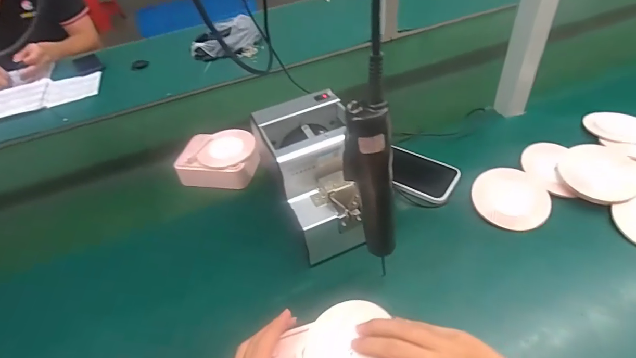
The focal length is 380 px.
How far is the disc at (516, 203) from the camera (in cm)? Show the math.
Edges: (471, 198), (551, 198)
True size ≈ 11.5 cm
Apparent size = 551 - 471 = 80 px
Distance from the camera = focal length * true size / apparent size = 380 * 11.5 / 80 = 54.6 cm
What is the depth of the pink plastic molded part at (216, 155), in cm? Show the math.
Edges: (174, 161), (260, 161)
True size ≈ 14.9 cm
Apparent size = 260 - 174 = 86 px
Distance from the camera = focal length * true size / apparent size = 380 * 14.9 / 86 = 65.8 cm
